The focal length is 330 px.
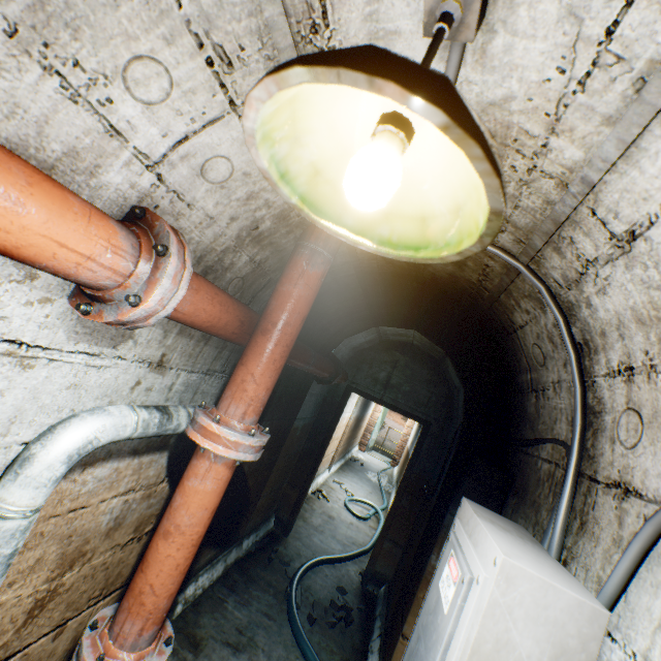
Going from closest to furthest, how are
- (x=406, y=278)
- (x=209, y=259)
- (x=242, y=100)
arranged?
(x=242, y=100) → (x=209, y=259) → (x=406, y=278)

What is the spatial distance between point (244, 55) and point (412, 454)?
173 inches

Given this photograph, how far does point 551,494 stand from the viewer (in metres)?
1.30

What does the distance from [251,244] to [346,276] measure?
3.03ft

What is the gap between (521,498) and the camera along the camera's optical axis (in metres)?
1.54

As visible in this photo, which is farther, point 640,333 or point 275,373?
point 275,373

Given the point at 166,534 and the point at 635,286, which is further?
the point at 166,534

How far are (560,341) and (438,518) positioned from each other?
7.50 ft

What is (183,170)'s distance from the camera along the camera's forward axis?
1102 mm

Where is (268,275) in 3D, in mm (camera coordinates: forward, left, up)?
(1881, 356, 314)

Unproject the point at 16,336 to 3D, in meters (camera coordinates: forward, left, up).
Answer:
(0.95, 0.90, -0.02)

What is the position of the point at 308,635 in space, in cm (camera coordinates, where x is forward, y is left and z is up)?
(300, 20, -277)

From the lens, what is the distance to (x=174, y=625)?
252cm

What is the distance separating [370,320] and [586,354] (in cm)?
250

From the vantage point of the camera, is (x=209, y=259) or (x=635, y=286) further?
(x=209, y=259)

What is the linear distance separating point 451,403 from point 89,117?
440 centimetres

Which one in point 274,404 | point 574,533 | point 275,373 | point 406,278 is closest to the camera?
point 574,533

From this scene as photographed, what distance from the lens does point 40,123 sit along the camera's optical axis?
78 centimetres

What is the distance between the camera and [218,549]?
3.14m

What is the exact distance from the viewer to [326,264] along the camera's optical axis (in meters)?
1.70

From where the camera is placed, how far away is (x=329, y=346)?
12.3 feet

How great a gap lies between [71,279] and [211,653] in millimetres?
2966

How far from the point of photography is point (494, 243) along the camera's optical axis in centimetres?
142
